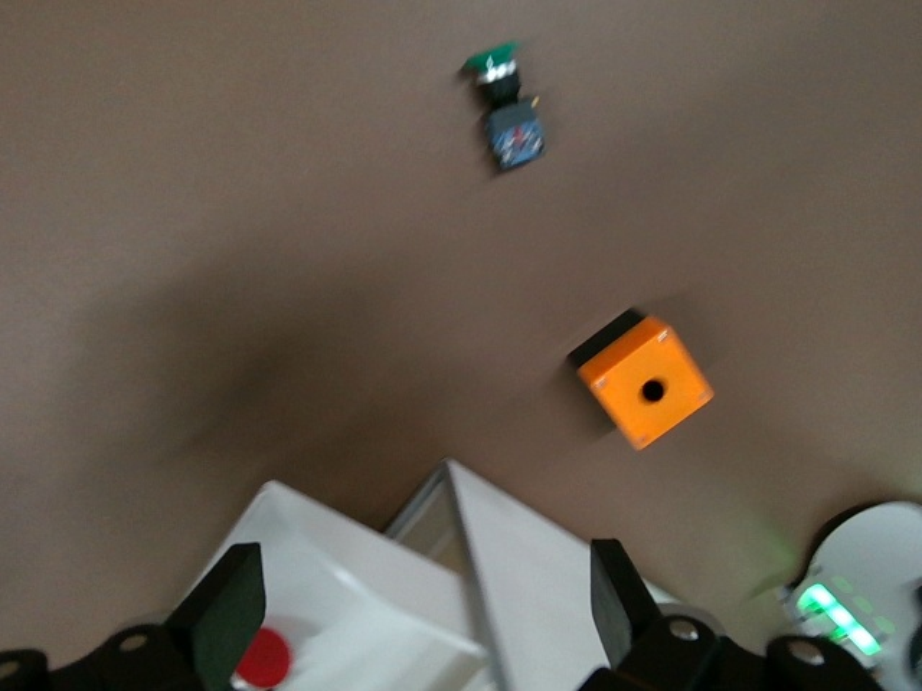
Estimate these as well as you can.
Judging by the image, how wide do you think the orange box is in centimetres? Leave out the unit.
7.7
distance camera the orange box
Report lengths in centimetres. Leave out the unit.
42.7
